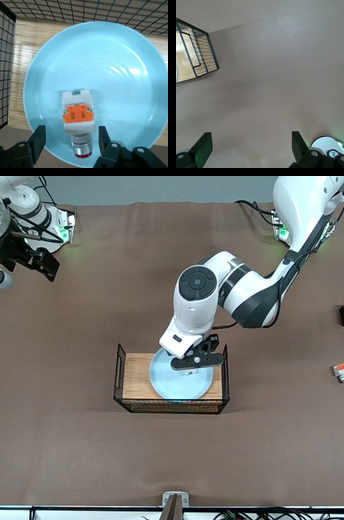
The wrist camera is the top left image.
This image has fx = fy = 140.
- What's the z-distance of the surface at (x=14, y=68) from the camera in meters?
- 0.18 m
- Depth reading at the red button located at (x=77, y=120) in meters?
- 0.16 m
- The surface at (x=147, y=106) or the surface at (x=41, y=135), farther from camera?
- the surface at (x=147, y=106)
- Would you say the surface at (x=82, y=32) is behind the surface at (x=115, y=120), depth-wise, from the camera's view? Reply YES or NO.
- NO
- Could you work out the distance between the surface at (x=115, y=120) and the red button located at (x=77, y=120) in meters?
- 0.06 m
